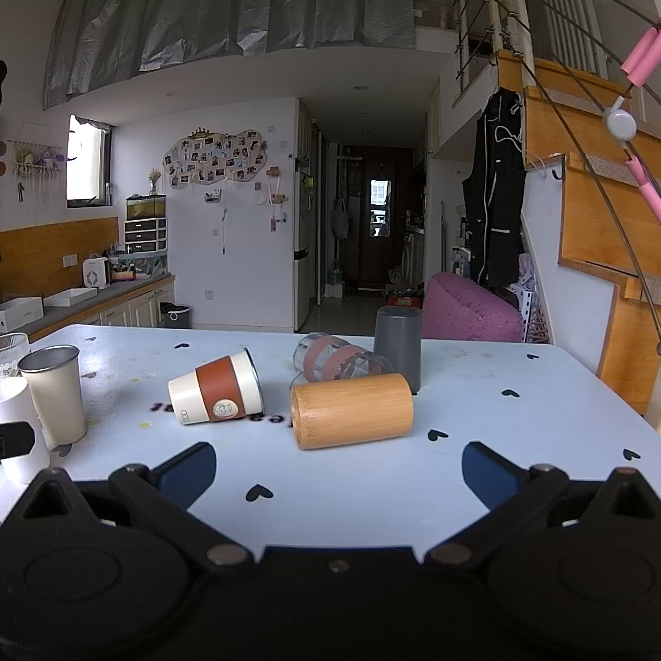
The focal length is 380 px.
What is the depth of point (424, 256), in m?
3.041
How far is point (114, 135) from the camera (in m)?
2.488
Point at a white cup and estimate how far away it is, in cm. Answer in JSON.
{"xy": [16, 401], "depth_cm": 25.1}
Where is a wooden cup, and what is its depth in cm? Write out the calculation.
Pixel: (338, 412)
Endpoints: (348, 379), (356, 442)
Apparent size = √((356 - 348)² + (442 - 379)²) = 64 px
True size ≈ 6.4 cm
Depth = focal length · true size / apparent size = 380 · 6.4 / 64 = 38.0 cm
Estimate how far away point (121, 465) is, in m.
0.332
